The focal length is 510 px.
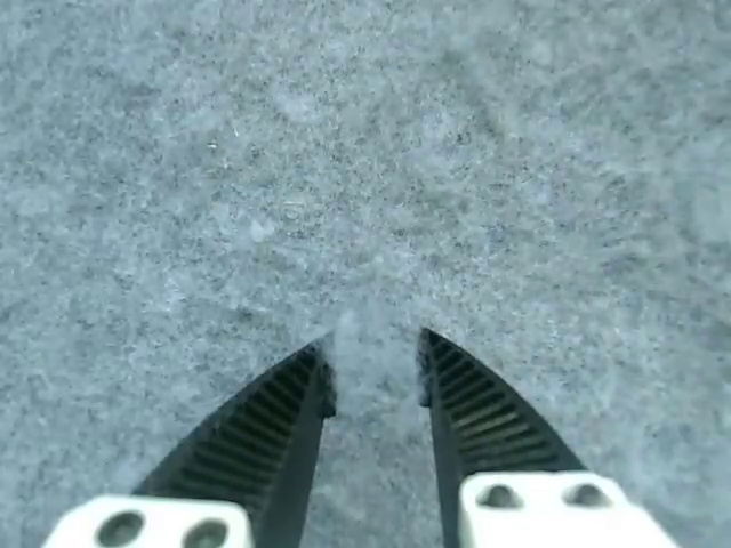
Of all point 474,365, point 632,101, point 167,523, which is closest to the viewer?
point 167,523

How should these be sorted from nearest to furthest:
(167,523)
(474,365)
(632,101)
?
(167,523)
(474,365)
(632,101)

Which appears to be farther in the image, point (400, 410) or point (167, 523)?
point (400, 410)

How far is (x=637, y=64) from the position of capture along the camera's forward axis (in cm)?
13.7

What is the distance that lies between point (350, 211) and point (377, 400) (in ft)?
0.167

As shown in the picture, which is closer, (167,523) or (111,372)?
(167,523)

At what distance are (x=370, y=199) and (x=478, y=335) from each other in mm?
46

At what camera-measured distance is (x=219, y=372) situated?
0.460ft

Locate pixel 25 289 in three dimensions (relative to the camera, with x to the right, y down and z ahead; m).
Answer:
(-0.097, 0.005, 0.148)

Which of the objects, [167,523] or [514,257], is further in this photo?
[514,257]

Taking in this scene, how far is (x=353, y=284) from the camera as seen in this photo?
0.457ft

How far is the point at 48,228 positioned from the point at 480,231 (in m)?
0.122

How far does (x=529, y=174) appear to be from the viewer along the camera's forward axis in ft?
0.451

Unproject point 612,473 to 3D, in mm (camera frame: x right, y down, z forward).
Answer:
(62, 49, 128)

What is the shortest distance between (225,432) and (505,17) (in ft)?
0.415

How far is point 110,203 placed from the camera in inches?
5.82

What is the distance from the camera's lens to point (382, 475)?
134mm

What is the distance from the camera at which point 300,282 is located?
141mm

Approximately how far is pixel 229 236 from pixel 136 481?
70mm

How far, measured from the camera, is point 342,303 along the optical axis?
139 mm

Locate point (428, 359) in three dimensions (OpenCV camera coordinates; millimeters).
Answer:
(15, 20, 120)

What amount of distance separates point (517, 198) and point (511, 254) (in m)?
0.015

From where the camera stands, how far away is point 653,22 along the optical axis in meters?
0.137
